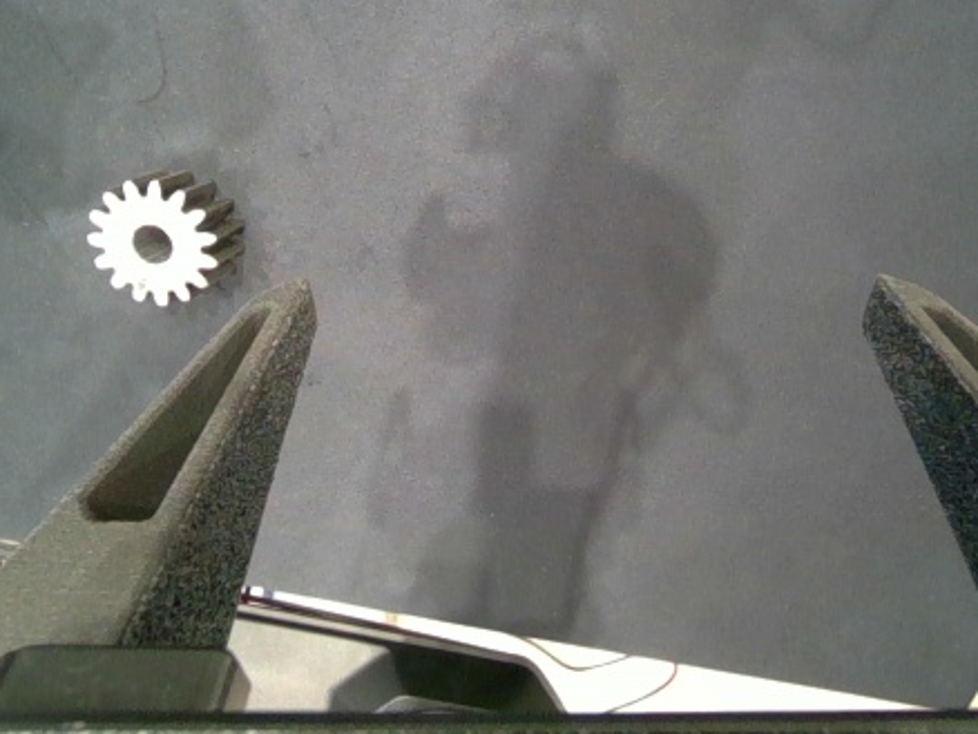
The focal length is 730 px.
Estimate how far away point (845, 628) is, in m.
0.38
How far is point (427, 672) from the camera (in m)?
0.43
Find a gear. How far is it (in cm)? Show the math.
Pixel: (168, 242)
Endpoints: (129, 182), (199, 287)
Span in pixels = sqrt((199 - 129)^2 + (287 - 182)^2) = 126 px
Physical span ≈ 4.7 cm
Depth = focal length * physical span / span in pixels = 730 * 4.7 / 126 = 27.2 cm
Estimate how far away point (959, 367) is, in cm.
9.8
